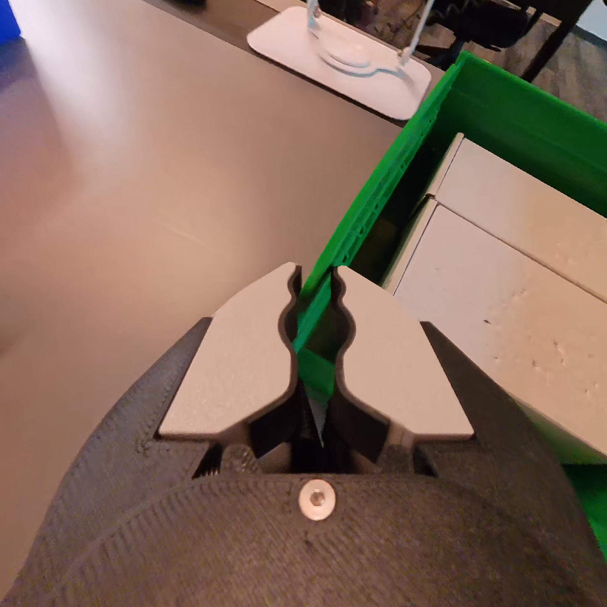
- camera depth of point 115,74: 296mm.
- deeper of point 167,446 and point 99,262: Point 99,262.
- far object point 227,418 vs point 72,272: Point 72,272.
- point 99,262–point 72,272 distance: 16mm.
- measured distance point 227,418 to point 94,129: 304mm.
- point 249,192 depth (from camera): 263mm.
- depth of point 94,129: 262mm.
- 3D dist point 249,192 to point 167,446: 236mm.
